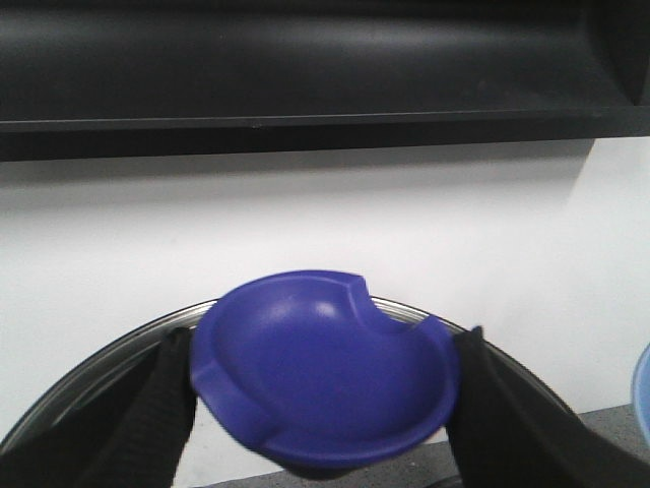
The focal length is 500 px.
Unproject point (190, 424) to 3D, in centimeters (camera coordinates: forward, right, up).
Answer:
(10.2, -2.7, -4.1)

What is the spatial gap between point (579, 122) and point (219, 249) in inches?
11.07

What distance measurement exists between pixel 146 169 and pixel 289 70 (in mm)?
125

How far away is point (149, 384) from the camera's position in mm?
83

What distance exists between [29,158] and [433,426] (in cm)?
27.3

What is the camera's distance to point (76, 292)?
1.214 feet

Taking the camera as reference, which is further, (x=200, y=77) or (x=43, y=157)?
(x=200, y=77)

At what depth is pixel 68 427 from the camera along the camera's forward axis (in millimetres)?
69

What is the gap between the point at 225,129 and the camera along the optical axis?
298 mm

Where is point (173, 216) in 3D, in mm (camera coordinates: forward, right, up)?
(372, -113, 6)

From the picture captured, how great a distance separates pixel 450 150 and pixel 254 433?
358 mm

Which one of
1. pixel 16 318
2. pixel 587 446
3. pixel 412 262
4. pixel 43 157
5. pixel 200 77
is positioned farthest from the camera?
pixel 412 262

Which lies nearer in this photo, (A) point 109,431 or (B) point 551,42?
(A) point 109,431

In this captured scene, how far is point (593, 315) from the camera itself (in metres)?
0.496

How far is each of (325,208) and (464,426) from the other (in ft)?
1.020

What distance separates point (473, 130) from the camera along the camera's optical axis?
0.346m

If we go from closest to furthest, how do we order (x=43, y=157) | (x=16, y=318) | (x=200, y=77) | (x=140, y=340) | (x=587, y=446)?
(x=587, y=446) < (x=140, y=340) < (x=43, y=157) < (x=200, y=77) < (x=16, y=318)

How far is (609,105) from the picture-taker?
36.8cm

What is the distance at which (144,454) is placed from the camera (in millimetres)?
79

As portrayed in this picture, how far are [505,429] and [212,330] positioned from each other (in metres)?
0.061

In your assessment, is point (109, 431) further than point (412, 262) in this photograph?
No

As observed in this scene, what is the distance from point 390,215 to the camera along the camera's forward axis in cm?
41.7

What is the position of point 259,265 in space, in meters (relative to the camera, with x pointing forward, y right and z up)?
(0.400, -0.053, -0.033)
